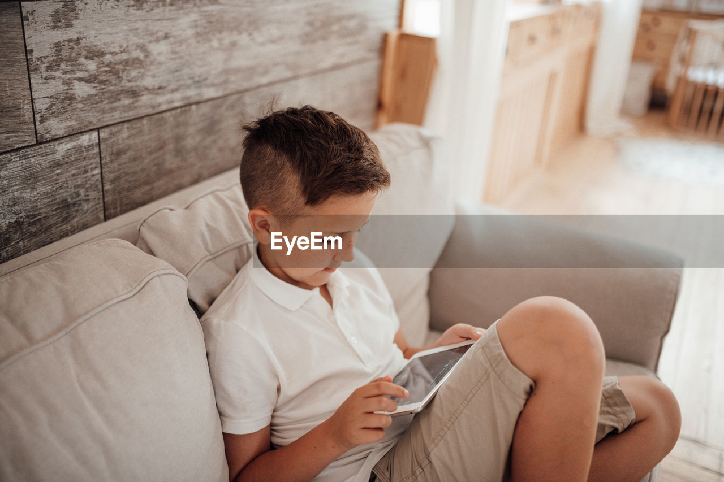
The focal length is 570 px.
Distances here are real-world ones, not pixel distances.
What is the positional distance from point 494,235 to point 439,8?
1.07m

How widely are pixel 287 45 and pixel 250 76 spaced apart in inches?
7.1

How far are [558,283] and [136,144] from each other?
105cm

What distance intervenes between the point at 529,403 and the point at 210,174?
3.33 feet

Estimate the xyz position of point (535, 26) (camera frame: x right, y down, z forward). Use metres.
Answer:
(0.82, -1.01, 2.68)

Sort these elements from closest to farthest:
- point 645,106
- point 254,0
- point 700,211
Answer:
1. point 254,0
2. point 700,211
3. point 645,106

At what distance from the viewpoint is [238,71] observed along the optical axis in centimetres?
147

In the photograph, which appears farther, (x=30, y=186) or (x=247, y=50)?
(x=247, y=50)

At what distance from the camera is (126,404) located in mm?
720

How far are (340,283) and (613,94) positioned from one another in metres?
4.01

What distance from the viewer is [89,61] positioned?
1.08m

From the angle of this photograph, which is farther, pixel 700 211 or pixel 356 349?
pixel 700 211

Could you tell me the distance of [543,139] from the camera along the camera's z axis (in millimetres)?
3494

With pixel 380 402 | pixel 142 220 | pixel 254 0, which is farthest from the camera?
pixel 254 0

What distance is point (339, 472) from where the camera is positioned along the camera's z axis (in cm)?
97

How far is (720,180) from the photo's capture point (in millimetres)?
3586

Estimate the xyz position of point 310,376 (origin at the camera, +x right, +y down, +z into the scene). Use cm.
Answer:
(-9, 23, 95)

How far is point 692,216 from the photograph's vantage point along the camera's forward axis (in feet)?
10.1

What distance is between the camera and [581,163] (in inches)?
151

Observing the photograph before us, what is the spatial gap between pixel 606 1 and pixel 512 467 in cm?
397

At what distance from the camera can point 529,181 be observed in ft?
11.2

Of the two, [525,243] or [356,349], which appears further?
[525,243]

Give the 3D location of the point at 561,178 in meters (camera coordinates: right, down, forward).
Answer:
(1.26, -0.39, 3.58)
